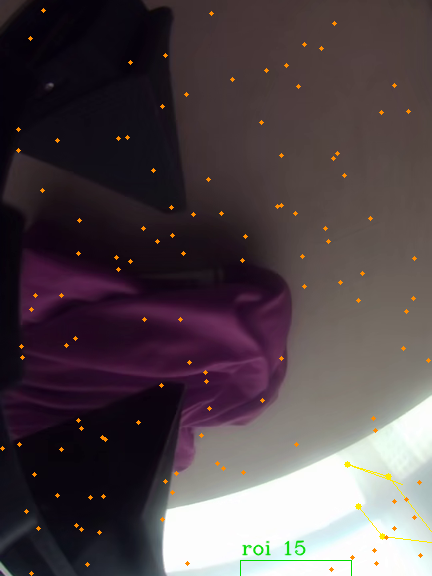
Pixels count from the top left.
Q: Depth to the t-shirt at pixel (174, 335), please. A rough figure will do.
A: About 6 inches.
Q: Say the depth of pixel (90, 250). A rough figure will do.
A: About 6 inches.
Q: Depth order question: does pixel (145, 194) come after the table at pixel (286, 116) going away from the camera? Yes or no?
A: No.
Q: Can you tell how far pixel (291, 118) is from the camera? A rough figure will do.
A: About 5 inches.
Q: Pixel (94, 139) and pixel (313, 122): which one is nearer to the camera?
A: Pixel (94, 139).
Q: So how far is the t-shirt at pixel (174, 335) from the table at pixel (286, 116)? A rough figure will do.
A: About 6 inches.
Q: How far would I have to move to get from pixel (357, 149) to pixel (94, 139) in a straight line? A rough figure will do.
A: About 7 inches.
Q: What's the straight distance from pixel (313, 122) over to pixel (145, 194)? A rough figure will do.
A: About 5 inches.
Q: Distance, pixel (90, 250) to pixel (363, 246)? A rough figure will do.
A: About 8 inches.
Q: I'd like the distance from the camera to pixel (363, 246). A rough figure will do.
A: About 8 inches.
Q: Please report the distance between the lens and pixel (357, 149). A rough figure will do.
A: About 6 inches.
